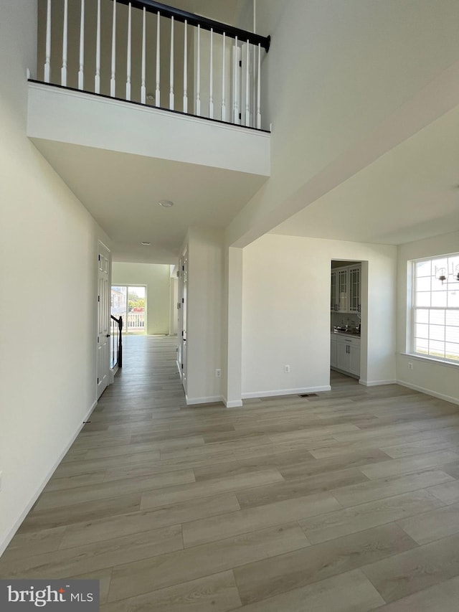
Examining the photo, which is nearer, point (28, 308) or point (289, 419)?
point (28, 308)

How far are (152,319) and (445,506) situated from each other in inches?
422

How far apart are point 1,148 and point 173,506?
255cm

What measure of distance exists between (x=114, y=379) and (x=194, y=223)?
11.3ft

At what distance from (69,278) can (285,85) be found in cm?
254

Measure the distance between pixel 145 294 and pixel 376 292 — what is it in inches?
362

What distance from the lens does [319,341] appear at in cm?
441

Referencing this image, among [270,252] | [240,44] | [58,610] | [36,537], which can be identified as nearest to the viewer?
[58,610]

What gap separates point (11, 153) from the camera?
1531mm

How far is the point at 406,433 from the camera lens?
9.61ft

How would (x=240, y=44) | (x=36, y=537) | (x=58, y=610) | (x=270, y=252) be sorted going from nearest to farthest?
1. (x=58, y=610)
2. (x=36, y=537)
3. (x=240, y=44)
4. (x=270, y=252)

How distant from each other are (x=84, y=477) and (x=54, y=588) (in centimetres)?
90

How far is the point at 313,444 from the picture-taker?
2695 millimetres

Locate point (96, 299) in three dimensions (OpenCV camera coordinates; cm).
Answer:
(-191, -9, 365)

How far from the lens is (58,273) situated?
227 centimetres

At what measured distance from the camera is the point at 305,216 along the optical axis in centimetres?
324

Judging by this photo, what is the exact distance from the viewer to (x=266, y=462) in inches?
93.7

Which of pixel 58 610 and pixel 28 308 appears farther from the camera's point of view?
pixel 28 308

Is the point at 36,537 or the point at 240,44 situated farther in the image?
the point at 240,44

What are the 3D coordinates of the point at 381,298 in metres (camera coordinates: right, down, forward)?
(2.91, -0.15, 4.84)

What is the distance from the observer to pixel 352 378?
5234 millimetres

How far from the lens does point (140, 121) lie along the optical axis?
1.86 m

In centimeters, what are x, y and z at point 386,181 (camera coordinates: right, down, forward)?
(141, -112, 229)
